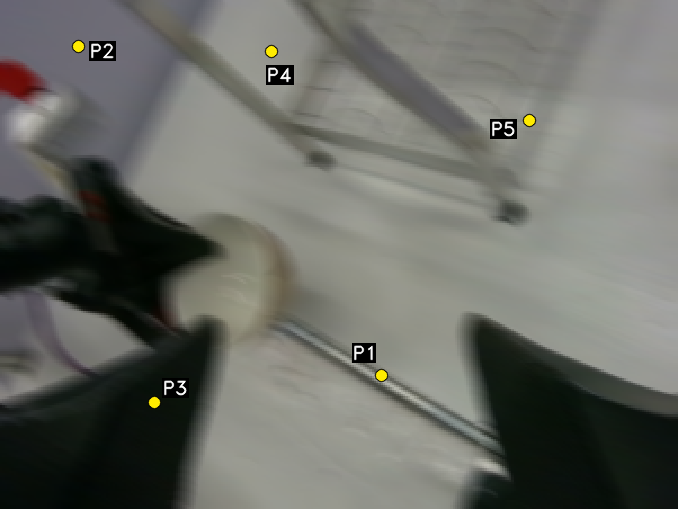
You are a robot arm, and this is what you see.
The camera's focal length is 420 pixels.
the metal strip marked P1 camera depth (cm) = 43.5
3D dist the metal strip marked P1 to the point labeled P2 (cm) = 73.5
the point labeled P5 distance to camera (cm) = 38.2
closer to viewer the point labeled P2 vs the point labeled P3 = point labeled P3
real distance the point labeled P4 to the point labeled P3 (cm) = 69.2
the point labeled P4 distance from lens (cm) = 67.3
